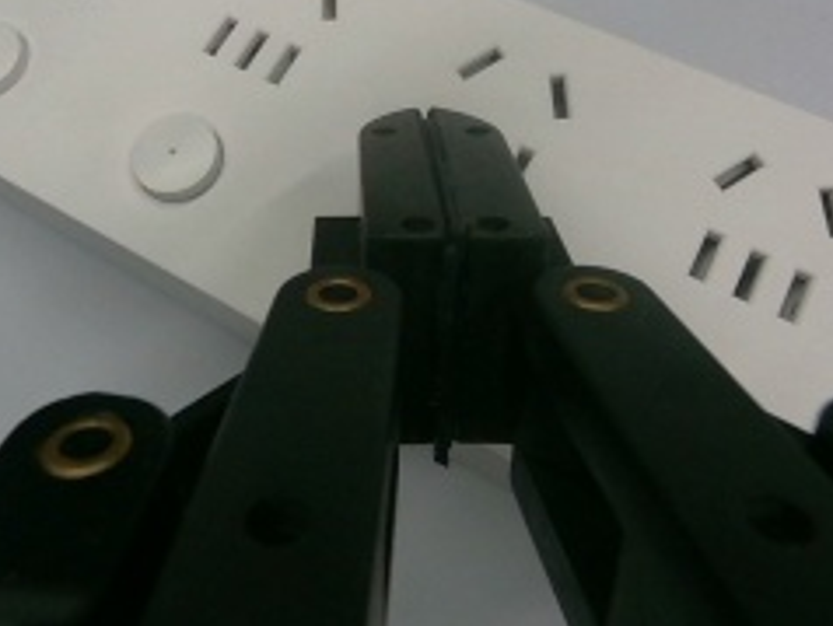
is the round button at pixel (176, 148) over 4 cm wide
No
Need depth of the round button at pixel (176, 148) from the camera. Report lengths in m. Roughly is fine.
0.12 m
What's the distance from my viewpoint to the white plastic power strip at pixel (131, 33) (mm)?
131 mm
